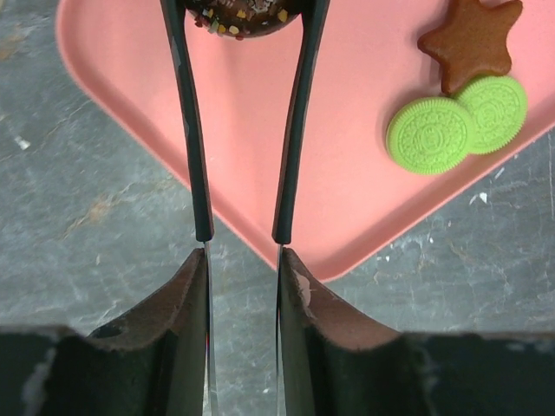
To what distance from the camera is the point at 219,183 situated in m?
0.226

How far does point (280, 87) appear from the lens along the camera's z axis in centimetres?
20.6

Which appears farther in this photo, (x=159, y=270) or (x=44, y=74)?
(x=159, y=270)

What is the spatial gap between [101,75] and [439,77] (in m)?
0.183

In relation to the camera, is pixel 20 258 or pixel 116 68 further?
pixel 20 258

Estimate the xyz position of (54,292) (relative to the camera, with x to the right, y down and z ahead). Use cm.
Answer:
(-15.7, 5.9, 25.0)

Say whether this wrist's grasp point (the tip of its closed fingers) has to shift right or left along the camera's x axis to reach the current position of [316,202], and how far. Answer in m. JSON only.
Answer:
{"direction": "right", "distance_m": 0.037}

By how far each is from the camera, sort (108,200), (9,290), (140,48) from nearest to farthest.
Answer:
(140,48) < (108,200) < (9,290)

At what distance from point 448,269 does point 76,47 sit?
0.273 metres

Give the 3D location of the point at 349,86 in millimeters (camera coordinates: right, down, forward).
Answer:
(39, -67, 210)

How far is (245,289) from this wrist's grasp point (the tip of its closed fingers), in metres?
0.123

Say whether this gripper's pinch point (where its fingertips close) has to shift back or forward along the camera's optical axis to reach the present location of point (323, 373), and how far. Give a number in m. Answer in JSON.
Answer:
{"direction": "back", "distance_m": 0.098}

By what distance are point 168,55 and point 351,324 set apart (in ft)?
0.561

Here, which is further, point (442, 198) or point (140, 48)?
point (442, 198)

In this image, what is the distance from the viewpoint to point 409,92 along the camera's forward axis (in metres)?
0.215

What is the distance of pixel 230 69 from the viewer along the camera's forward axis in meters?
0.199

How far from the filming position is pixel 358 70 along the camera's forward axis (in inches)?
8.14

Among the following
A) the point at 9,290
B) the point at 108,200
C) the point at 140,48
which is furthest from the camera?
the point at 9,290

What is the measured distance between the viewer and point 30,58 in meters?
0.188

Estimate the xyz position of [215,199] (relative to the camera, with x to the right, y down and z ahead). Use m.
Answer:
(-0.038, -0.005, 0.227)

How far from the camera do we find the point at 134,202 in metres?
0.228

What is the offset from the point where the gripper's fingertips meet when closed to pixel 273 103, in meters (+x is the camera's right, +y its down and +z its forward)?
(0.011, -0.077, 0.061)

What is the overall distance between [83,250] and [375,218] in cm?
19.3

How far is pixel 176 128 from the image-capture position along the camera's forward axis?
0.686 ft

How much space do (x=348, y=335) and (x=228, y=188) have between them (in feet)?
0.551

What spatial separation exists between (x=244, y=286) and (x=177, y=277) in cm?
15.7

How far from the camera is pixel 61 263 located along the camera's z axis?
0.241m
